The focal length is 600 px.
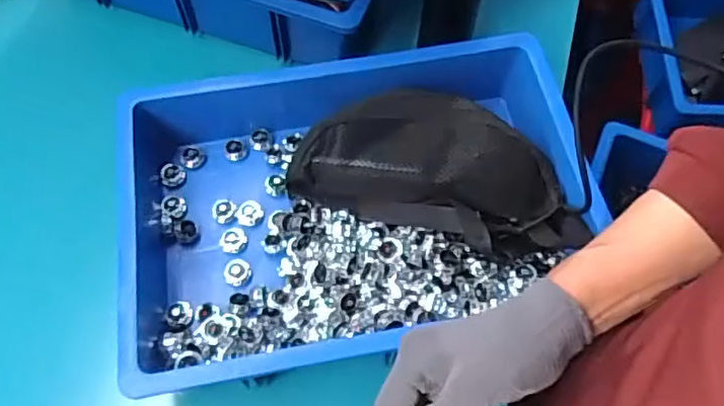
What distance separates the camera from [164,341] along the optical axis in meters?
0.547

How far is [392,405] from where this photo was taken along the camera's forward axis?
1.289 ft

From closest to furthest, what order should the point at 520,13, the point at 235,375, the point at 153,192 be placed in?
1. the point at 235,375
2. the point at 153,192
3. the point at 520,13

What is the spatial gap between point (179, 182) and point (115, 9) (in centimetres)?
27.6

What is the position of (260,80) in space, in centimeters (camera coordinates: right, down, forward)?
(-10.5, -12.6, 61.5)

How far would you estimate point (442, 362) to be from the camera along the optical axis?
379mm

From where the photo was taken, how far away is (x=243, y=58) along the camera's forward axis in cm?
77.8

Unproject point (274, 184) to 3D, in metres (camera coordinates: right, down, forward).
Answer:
(-0.094, -0.020, 0.640)

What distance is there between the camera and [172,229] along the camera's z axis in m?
0.617

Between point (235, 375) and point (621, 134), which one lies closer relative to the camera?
point (235, 375)

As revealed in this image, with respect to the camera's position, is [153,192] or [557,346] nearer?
[557,346]

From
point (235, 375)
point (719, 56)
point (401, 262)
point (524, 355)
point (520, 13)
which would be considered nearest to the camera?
point (524, 355)

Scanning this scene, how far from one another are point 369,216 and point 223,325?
0.179 meters

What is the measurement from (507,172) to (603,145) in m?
0.367

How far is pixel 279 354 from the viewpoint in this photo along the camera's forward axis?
49.5 cm

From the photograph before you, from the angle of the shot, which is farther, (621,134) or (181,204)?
(621,134)

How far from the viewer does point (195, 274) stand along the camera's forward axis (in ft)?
2.033

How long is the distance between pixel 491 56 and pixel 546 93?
69 mm

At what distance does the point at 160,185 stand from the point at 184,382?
242mm

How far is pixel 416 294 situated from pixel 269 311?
5.61 inches

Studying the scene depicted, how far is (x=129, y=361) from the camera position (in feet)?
1.596

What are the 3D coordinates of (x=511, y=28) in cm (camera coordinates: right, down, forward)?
(20.9, -24.4, 84.7)

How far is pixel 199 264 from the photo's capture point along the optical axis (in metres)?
0.621
